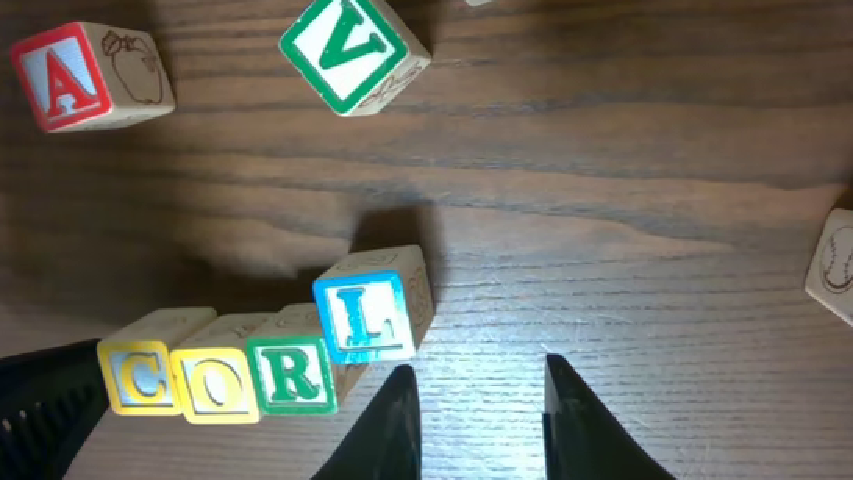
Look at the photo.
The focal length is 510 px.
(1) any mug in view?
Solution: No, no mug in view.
(2) Fingertips to the block seen at (66, 78), what's the distance, in cm?
Solution: 16.5
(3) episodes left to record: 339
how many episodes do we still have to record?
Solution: There are 339 episodes left to record.
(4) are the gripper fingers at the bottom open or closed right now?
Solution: Open, with a gap between them.
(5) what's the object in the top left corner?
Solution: It's a wooden toy block with a red letter A on it.
